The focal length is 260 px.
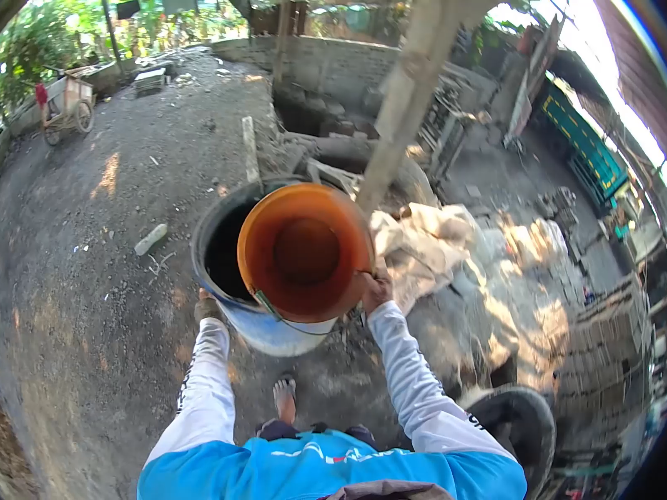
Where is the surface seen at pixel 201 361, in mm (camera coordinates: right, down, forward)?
(-269, 235, 446)

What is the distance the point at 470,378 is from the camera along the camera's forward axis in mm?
1579

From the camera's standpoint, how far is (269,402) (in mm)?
1130

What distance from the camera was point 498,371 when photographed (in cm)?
207.0

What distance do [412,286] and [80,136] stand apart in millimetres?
3763

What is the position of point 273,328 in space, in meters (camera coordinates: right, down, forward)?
(-0.196, 0.264, 0.812)

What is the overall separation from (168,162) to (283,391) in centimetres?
211.4

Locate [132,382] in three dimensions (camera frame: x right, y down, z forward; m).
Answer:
(-1.170, 0.795, 1.013)

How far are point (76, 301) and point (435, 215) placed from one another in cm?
285.1

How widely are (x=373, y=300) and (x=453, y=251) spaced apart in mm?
1333

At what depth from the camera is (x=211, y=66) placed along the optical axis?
305.5 cm

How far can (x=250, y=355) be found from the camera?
1243 mm

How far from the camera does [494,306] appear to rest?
2357 millimetres

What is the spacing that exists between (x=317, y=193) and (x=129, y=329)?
60.64 inches

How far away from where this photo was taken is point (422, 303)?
186.0 centimetres

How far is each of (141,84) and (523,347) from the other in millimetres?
6261

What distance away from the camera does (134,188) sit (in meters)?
1.671

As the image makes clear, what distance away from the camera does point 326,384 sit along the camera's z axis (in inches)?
50.04
